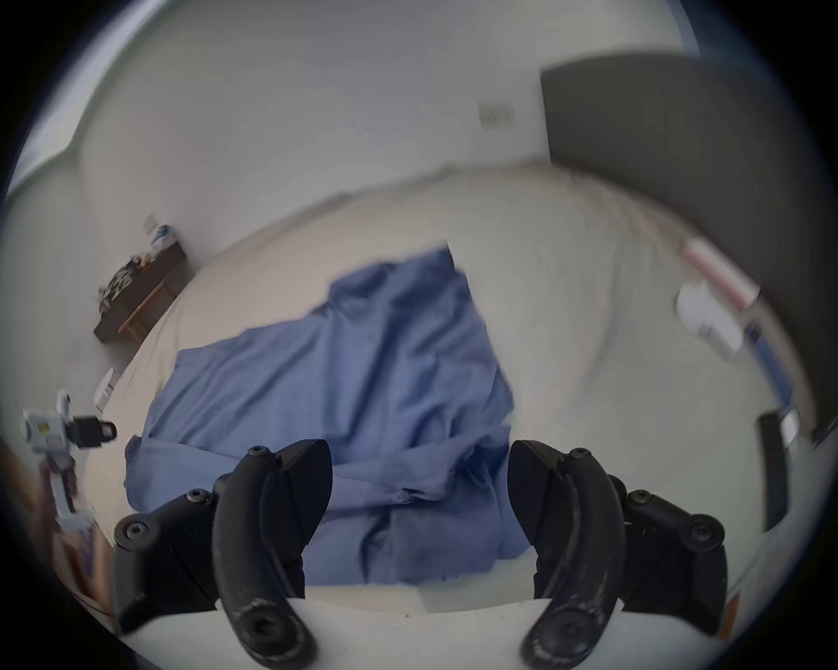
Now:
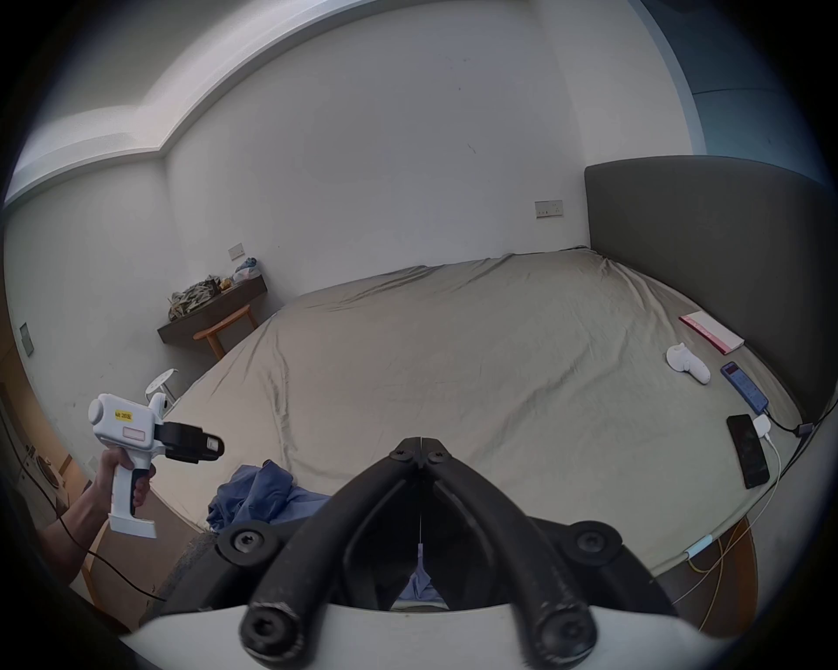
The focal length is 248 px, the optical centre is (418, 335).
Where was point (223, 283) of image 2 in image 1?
[143, 261]
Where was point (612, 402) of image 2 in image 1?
[600, 386]
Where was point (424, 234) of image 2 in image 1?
[341, 154]
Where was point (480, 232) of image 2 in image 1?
[410, 144]
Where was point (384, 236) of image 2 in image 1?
[295, 165]
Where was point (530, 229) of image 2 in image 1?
[472, 137]
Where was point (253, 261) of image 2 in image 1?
[165, 228]
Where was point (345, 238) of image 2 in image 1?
[253, 177]
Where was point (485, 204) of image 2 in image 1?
[414, 112]
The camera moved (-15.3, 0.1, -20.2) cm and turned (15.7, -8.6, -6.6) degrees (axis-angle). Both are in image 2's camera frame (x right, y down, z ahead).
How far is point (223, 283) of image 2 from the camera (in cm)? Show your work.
Same point in image 1: (143, 261)
Lens distortion: too large to triangulate
Estimated depth ≈ 159.3 cm
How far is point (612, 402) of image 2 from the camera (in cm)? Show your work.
Same point in image 1: (600, 386)
Lens distortion: too large to triangulate
Estimated depth ≈ 35.4 cm
